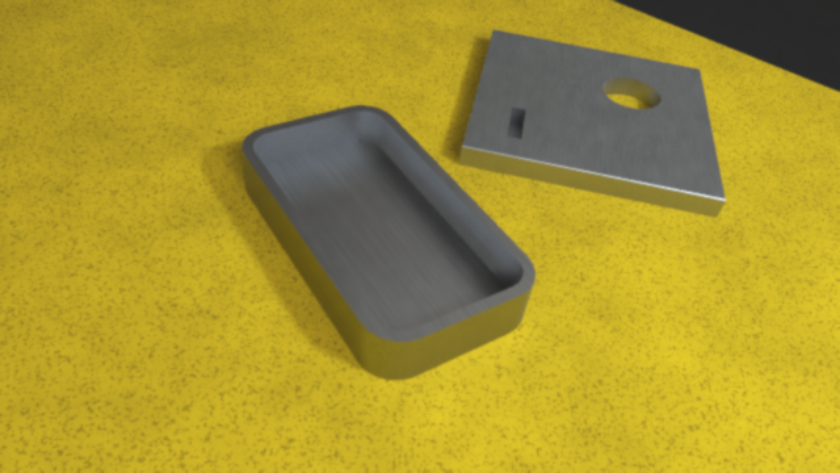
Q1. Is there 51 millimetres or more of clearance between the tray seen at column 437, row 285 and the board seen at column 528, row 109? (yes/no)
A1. No

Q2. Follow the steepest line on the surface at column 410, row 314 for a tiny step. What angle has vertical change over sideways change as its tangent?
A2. 0°

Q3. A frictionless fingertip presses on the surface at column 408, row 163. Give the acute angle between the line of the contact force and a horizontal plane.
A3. 0°

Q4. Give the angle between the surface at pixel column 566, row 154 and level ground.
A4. 0°

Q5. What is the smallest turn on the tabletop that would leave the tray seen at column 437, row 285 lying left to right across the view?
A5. 58°

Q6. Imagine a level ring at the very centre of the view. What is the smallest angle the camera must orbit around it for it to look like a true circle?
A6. 47°

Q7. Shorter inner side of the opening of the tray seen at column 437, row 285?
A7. 85 millimetres

